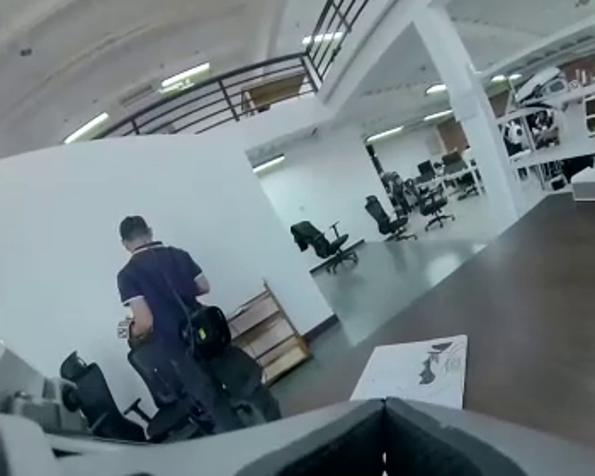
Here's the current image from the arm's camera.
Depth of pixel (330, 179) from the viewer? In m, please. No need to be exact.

Somewhere near 5.12 m.

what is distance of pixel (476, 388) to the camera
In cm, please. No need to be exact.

The depth is 25 cm.

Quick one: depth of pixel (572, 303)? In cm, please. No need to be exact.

Approximately 25 cm.

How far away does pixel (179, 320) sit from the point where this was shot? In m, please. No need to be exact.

Roughly 1.32 m.

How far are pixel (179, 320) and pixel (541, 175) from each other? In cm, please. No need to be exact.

Around 322 cm.

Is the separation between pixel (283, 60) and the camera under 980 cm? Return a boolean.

True

